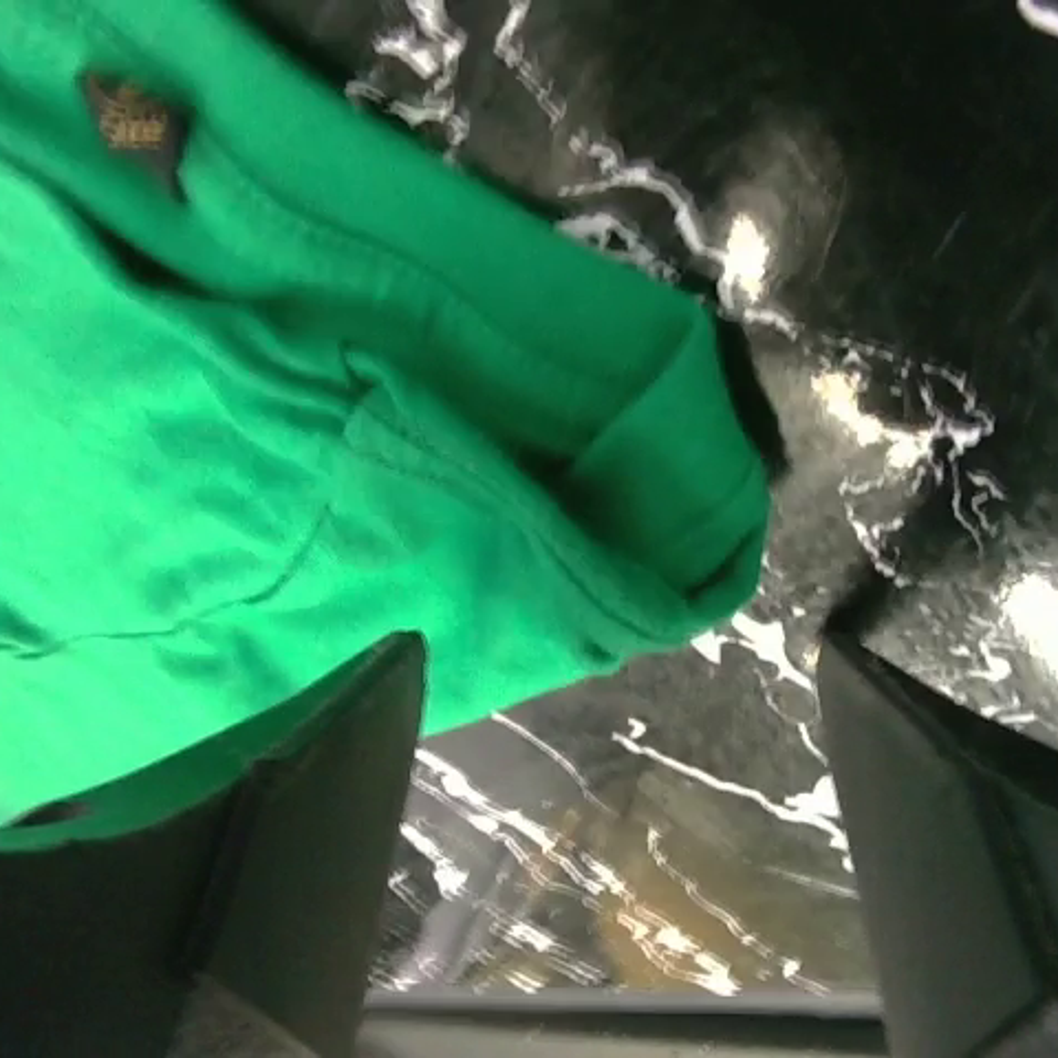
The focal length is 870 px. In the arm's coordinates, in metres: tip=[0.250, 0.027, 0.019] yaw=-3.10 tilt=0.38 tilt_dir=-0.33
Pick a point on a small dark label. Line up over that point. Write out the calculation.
Small dark label: at (142, 126)
Going straight down, the gripper lands at: (617, 650)
Error right in the picture ≈ -0.065 m
Error up in the picture ≈ 0.080 m
Picture right, in the arm's axes = (cos(yaw), sin(yaw)) = (cos(-3.10), sin(-3.10)) = (-0.999, -0.042)
Picture up, in the arm's axes = (-sin(yaw), cos(yaw)) = (0.042, -0.999)
Move = error right · picture right + error up · picture up = -0.065 · (-0.999, -0.042) + 0.080 · (0.042, -0.999) = (0.068, -0.077) m
Goal = tip + move = (0.250, 0.027) + (0.068, -0.077) = (0.318, -0.050) m
Length of the move = √(0.068² + (-0.077)²) = 0.103 m
Lined up before moving (within 0.02 m)? 0.103 ≥ 0.02, so no
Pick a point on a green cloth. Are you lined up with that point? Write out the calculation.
Green cloth: at (395, 408)
Going straight down, the gripper lands at: (617, 650)
Error right in the picture ≈ -0.033 m
Error up in the picture ≈ 0.043 m
Picture right, in the arm's axes = (cos(yaw), sin(yaw)) = (cos(-3.10), sin(-3.10)) = (-0.999, -0.042)
Picture up, in the arm's axes = (-sin(yaw), cos(yaw)) = (0.042, -0.999)
Move = error right · picture right + error up · picture up = -0.033 · (-0.999, -0.042) + 0.043 · (0.042, -0.999) = (0.035, -0.042) m
Goal = tip + move = (0.250, 0.027) + (0.035, -0.042) = (0.285, -0.015) m
Length of the move = √(0.035² + (-0.042)²) = 0.055 m
Lined up (within 0.02 m)? 0.055 ≥ 0.02, so no
